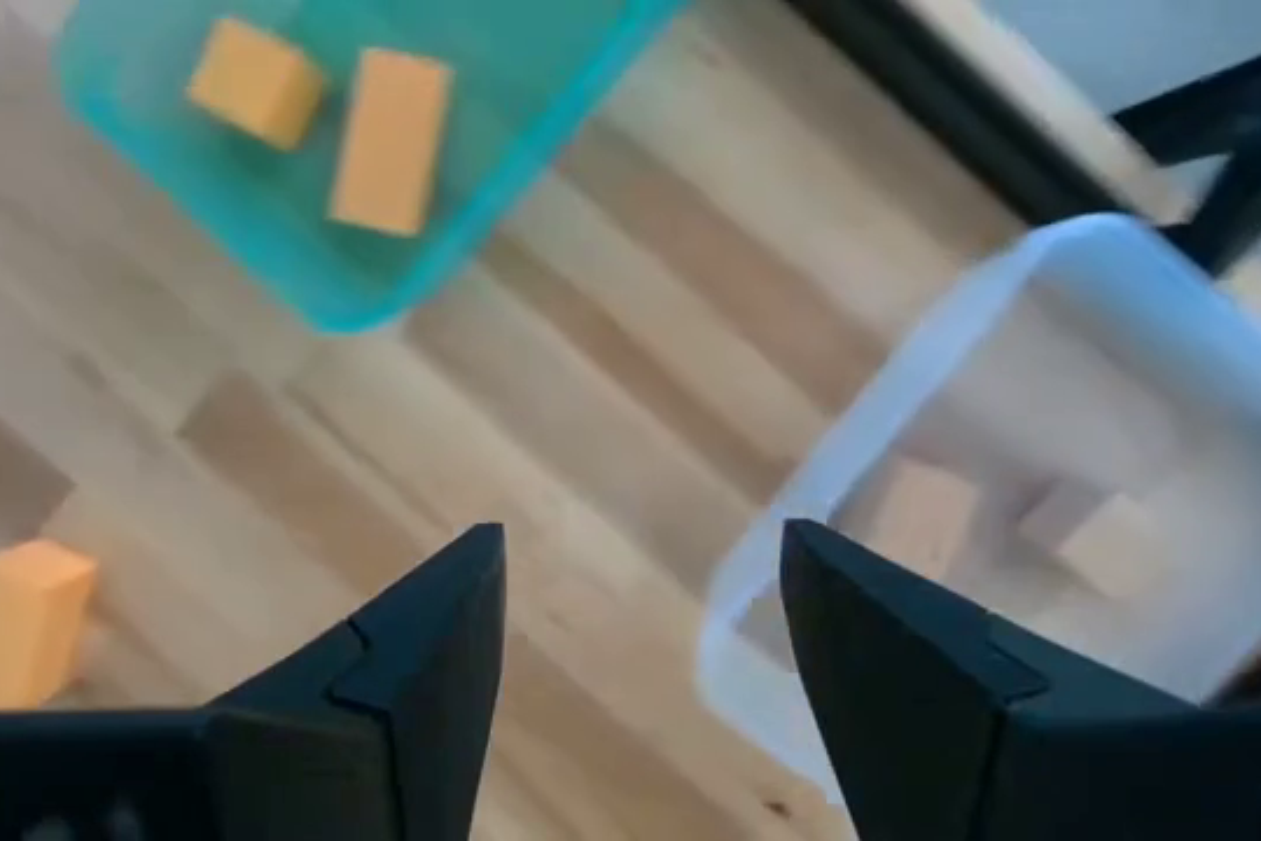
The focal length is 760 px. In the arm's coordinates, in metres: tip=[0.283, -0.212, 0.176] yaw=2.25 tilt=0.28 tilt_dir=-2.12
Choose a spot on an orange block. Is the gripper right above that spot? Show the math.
Orange block: pixel (33, 580)
Going straight down, the gripper lands at: (654, 425)
Offset right in the image ≈ -0.236 m
Offset up in the image ≈ -0.059 m
Image right, in the arm's axes = (cos(yaw), sin(yaw)) = (cos(2.25), sin(2.25)) = (-0.628, 0.778)
Image up, in the arm's axes = (-sin(yaw), cos(yaw)) = (-0.778, -0.628)
Move = offset right × image right + offset up × image up = -0.236 × (-0.628, 0.778) + (-0.059) × (-0.778, -0.628) = (0.194, -0.147) m
Target = tip + move = (0.283, -0.212) + (0.194, -0.147) = (0.477, -0.359) m
Distance to move = √(0.194² + (-0.147)²) = 0.243 m
Lined up (within 0.02 m)? 0.243 ≥ 0.02, so no
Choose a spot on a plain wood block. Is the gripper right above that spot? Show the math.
Plain wood block: pixel (930, 501)
Going straight down, the gripper lands at: (654, 425)
Offset right in the image ≈ 0.096 m
Offset up in the image ≈ -0.023 m
Image right, in the arm's axes = (cos(yaw), sin(yaw)) = (cos(2.25), sin(2.25)) = (-0.628, 0.778)
Image up, in the arm's axes = (-sin(yaw), cos(yaw)) = (-0.778, -0.628)
Move = offset right × image right + offset up × image up = 0.096 × (-0.628, 0.778) + (-0.023) × (-0.778, -0.628) = (-0.042, 0.089) m
Target = tip + move = (0.283, -0.212) + (-0.042, 0.089) = (0.241, -0.123) m
Distance to move = √((-0.042)² + 0.089²) = 0.098 m
Lined up (within 0.02 m)? 0.098 ≥ 0.02, so no
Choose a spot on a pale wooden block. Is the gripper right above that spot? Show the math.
Pale wooden block: pixel (1087, 524)
Going straight down, the gripper lands at: (654, 425)
Offset right in the image ≈ 0.148 m
Offset up in the image ≈ -0.030 m
Image right, in the arm's axes = (cos(yaw), sin(yaw)) = (cos(2.25), sin(2.25)) = (-0.628, 0.778)
Image up, in the arm's axes = (-sin(yaw), cos(yaw)) = (-0.778, -0.628)
Move = offset right × image right + offset up × image up = 0.148 × (-0.628, 0.778) + (-0.030) × (-0.778, -0.628) = (-0.070, 0.134) m
Target = tip + move = (0.283, -0.212) + (-0.070, 0.134) = (0.213, -0.078) m
Distance to move = √((-0.070)² + 0.134²) = 0.151 m
Lined up (within 0.02 m)? 0.151 ≥ 0.02, so no
